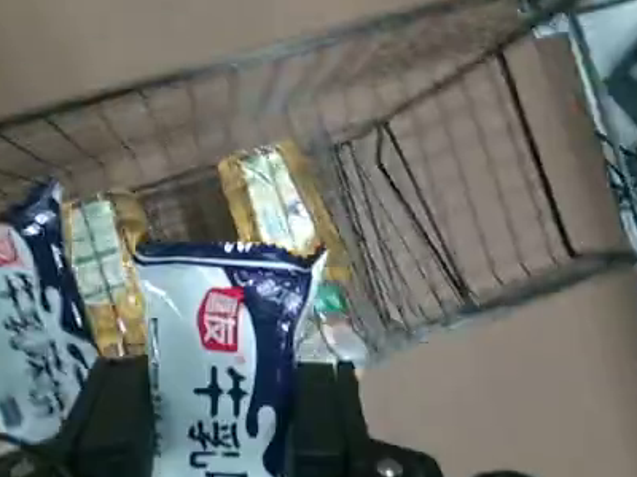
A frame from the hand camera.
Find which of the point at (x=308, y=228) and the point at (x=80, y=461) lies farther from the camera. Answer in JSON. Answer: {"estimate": "point at (x=308, y=228)"}
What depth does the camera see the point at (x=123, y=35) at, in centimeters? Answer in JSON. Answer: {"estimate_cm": 56.8}
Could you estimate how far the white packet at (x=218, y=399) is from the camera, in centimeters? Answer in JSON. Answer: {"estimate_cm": 12.1}
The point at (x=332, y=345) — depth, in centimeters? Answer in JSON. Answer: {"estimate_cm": 34.7}
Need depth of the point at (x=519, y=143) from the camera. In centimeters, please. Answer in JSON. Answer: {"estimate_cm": 65.1}
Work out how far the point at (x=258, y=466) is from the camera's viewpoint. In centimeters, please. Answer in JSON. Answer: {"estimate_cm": 12.4}
